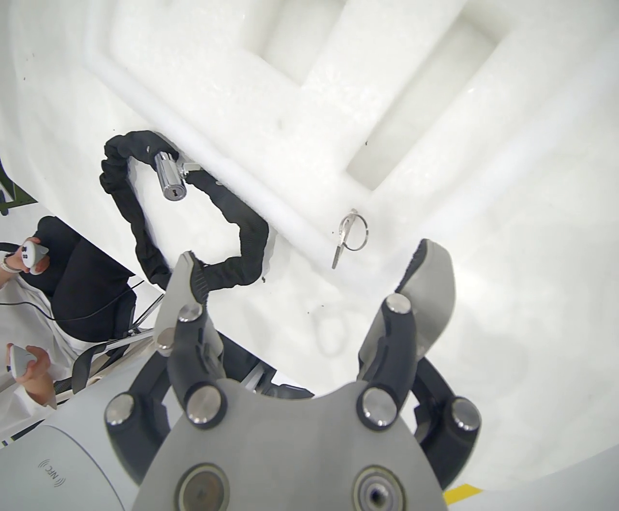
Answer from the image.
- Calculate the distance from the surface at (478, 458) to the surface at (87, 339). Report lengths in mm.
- 949 mm.
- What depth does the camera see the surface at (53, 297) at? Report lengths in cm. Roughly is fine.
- 63 cm.
